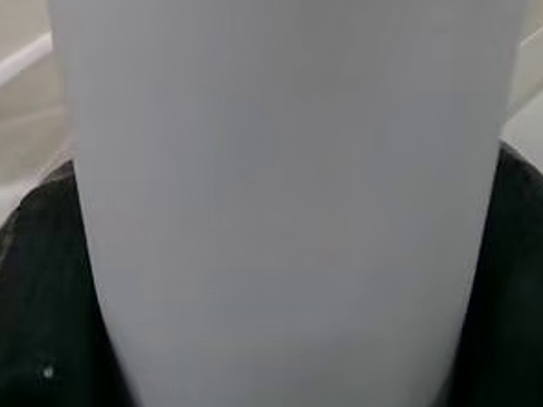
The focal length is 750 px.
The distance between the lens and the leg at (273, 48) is 50 mm.
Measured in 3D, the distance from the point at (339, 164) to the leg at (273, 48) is 9 mm.
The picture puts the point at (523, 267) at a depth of 64 mm.
